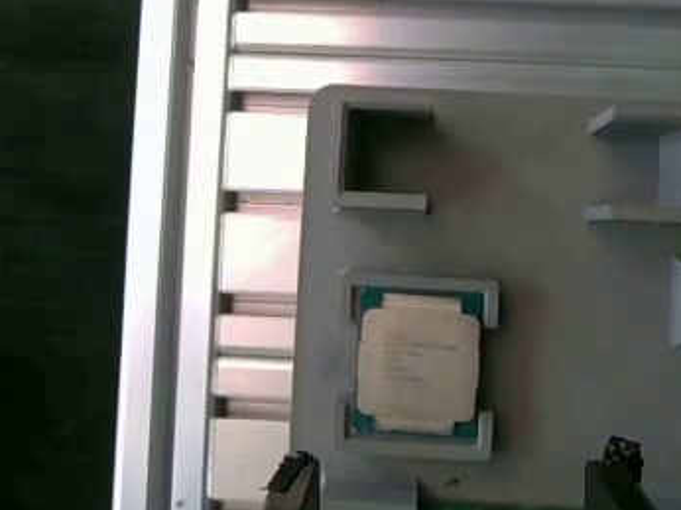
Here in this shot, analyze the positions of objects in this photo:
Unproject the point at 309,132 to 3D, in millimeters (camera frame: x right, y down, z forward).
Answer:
(-12, -48, 302)

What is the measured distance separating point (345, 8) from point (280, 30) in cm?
2.7

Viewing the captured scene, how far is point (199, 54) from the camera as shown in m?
0.31

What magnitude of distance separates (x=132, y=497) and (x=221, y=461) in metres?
0.04

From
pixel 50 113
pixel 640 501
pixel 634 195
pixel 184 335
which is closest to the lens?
pixel 640 501

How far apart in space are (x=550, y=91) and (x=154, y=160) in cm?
15.8

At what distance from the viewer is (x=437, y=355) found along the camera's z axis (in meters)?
0.28

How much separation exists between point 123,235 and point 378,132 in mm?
946

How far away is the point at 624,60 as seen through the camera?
292 mm

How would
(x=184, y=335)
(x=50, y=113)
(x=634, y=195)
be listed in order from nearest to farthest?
(x=634, y=195), (x=184, y=335), (x=50, y=113)

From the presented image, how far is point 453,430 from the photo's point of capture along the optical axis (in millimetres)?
286

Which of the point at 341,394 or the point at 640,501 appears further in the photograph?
the point at 341,394

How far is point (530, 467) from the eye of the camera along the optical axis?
11.66 inches

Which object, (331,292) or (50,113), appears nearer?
(331,292)

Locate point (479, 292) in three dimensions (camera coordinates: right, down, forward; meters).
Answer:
(0.051, 0.013, 0.283)

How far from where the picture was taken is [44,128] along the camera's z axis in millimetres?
1194

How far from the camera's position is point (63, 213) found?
1.19 metres

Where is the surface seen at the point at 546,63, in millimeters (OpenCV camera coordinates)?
(81, -75, 296)

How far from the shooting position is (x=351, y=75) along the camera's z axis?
0.30m

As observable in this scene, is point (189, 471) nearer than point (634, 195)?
No

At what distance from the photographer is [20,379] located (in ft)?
3.96

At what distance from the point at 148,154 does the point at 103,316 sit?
0.93 meters

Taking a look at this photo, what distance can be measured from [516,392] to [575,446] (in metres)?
0.03
